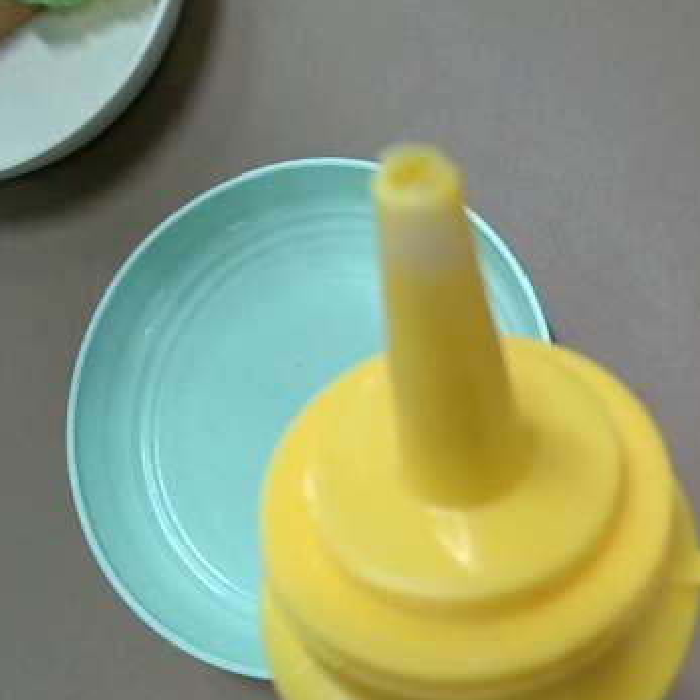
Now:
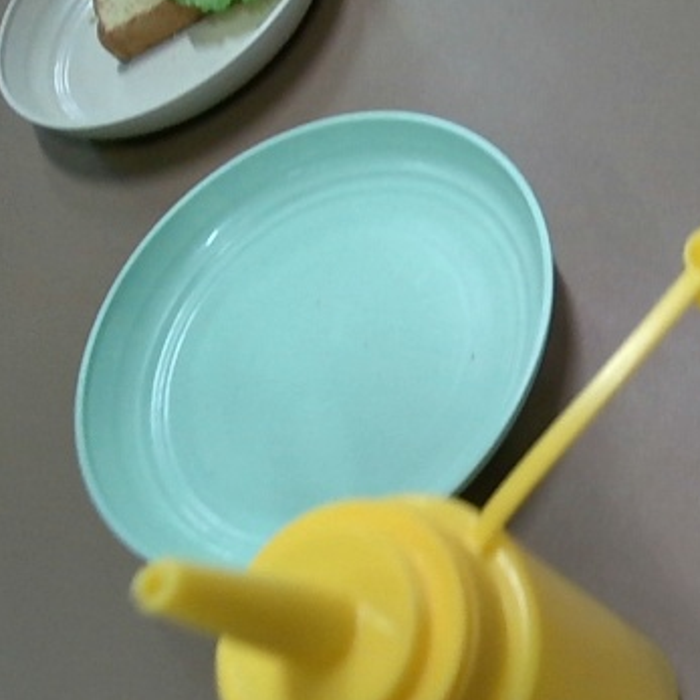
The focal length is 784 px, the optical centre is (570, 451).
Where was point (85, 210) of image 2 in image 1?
out of view
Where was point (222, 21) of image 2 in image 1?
[76, 12]
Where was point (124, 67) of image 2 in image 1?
out of view
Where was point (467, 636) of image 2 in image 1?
moved
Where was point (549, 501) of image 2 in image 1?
hidden
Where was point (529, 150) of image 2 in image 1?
[479, 172]
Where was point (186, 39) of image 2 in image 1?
[34, 35]
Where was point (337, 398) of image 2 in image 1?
hidden
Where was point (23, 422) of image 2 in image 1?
[1, 515]
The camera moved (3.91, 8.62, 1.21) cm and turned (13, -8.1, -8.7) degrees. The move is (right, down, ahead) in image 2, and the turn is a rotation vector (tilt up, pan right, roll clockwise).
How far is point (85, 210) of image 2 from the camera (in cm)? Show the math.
Same point in image 1: out of view, so can't triangulate
Depth by eye ≈ 39.3 cm
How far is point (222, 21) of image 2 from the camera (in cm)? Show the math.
Same point in image 1: (76, 12)
Lens distortion: small
With the camera's turn undone = (76, 12) rotated by (-13, 8.1, 8.7) degrees = (303, 193)
Shift in y = 193 − 21 = 172 px
Pixels from centre = 193 − 451 = -258 px
Depth = (focal length × move down − pixels from centre × move ahead) / shift = (784 × 8.62 − (-258) × 1.21) / 172 = (6758.08 − (-312.18)) / 172 = 7070.26 / 172 = 41.1 cm
